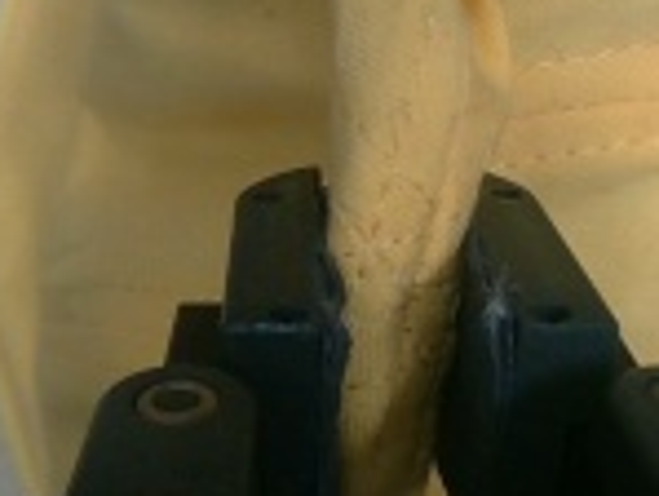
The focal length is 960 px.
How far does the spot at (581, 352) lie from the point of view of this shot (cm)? Its depth is about 8.0cm.
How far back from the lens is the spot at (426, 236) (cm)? Depth: 9.3cm.
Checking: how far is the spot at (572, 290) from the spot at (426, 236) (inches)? Estimated: 0.6in.
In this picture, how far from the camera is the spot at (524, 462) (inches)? About 3.2in from the camera.
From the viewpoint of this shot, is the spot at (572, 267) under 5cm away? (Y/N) N
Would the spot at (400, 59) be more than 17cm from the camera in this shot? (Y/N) N
